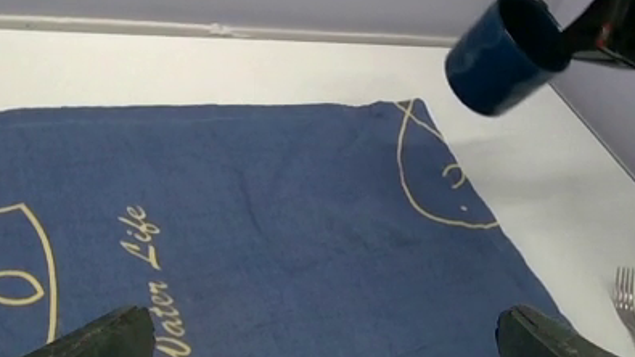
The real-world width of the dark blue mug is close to 10.6 cm.
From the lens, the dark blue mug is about 53.5 cm away.
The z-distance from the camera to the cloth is 54.8 cm.
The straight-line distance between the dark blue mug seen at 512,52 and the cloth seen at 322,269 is 24.7 cm.
